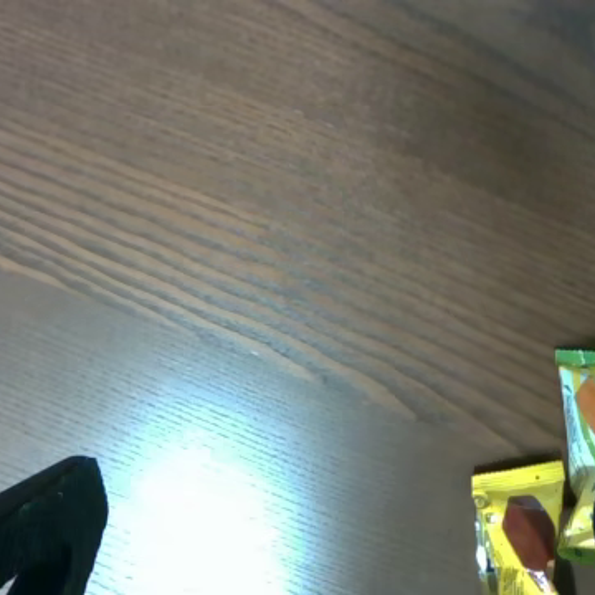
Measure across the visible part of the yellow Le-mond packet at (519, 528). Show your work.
Physical span ~ 4.5 cm
Edges: (476, 530), (557, 527)
Apparent span = sqrt((557 - 476)**2 + (530 - 527)**2) = 81 px
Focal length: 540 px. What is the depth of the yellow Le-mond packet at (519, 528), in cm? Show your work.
Distance from the camera = focal length * physical span / apparent span = 540 * 4.5 / 81 = 30.0 cm
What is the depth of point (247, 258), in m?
0.32
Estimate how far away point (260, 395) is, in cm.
31.9
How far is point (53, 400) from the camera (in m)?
0.32
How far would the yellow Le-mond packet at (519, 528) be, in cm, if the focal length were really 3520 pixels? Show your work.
Distance from the camera = focal length * physical span / apparent span = 3520 * 4.5 / 81 = 195.6 cm
